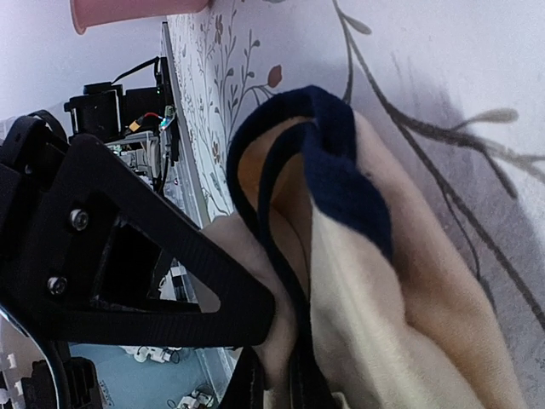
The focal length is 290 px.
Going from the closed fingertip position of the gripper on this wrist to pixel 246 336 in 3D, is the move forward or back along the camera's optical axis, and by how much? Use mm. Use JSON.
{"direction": "back", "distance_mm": 19}

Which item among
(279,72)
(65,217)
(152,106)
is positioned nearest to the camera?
(65,217)

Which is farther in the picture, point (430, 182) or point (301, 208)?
point (301, 208)

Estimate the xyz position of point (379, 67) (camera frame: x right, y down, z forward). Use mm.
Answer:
(22, -28, 53)

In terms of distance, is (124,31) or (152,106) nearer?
(152,106)

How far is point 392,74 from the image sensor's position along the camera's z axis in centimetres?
5.0

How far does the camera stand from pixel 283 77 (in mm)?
90

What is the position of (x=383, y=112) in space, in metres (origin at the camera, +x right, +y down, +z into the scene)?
(0.022, -0.018, 0.054)

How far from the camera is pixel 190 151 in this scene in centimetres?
31.1

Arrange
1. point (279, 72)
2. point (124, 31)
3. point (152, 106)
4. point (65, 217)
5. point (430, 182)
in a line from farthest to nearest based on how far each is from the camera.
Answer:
1. point (124, 31)
2. point (152, 106)
3. point (279, 72)
4. point (65, 217)
5. point (430, 182)

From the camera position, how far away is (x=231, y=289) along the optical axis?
76mm

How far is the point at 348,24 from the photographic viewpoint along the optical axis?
0.057m

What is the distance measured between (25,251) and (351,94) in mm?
98

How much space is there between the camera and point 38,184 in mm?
71

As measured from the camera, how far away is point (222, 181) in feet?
0.575

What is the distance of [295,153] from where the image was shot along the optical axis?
0.070m

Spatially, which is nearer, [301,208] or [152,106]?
[301,208]

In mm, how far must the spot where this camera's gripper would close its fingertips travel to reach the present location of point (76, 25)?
191

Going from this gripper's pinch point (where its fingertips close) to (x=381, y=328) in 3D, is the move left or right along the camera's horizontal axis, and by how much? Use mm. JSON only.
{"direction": "right", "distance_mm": 18}

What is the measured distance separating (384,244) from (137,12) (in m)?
0.177

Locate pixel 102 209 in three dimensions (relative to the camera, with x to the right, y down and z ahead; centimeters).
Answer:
(-5.0, 0.2, 7.5)

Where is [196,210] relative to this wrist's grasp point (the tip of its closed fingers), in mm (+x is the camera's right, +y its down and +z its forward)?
(-81, -45, 199)

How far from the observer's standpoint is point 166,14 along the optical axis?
146 mm

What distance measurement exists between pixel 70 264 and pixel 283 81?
88 mm

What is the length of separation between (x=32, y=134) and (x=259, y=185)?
0.074 meters

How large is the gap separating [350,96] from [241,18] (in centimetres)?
8.4

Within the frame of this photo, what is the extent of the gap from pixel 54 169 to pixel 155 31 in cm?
55.5
